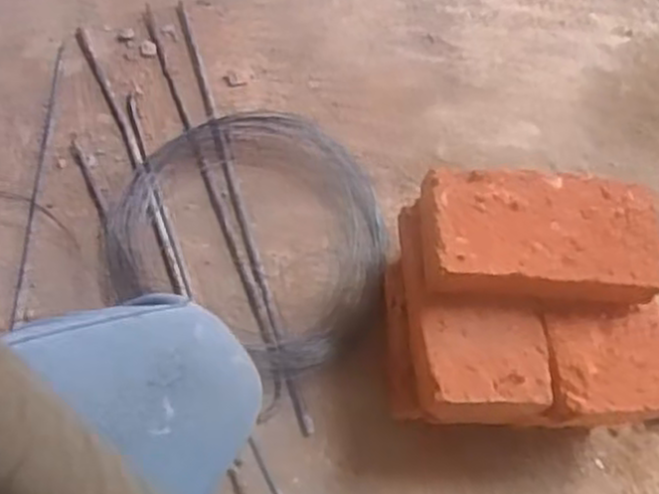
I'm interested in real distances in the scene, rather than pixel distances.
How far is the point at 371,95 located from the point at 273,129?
143 millimetres

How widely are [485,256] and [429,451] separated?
9.17 inches

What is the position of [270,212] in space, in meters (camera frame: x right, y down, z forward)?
(-0.066, -0.039, 0.879)

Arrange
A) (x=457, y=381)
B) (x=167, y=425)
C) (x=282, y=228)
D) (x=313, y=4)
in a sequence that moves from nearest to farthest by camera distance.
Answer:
(x=167, y=425) → (x=457, y=381) → (x=282, y=228) → (x=313, y=4)

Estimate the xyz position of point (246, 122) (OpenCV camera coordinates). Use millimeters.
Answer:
(-95, -141, 883)

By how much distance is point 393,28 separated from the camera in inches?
40.02

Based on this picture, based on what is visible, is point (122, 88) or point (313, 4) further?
point (313, 4)

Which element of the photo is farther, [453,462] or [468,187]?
[453,462]

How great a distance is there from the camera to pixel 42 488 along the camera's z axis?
37.4 centimetres

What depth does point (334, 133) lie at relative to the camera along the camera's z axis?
3.053ft

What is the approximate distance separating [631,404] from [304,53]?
21.46 inches

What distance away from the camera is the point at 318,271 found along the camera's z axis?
0.848 meters

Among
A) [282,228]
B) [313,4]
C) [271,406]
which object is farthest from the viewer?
[313,4]

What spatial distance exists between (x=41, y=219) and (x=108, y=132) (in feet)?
0.421

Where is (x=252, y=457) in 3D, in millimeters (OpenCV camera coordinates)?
(-73, 201, 750)

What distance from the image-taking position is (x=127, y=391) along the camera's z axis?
504 millimetres

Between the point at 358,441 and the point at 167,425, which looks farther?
the point at 358,441

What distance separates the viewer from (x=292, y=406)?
0.777 metres

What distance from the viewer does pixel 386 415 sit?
792 mm

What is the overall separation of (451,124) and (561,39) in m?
0.211

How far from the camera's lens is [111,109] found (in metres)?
0.899

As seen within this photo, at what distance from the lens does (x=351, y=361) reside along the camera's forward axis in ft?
2.603

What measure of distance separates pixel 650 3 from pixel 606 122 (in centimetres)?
22.2
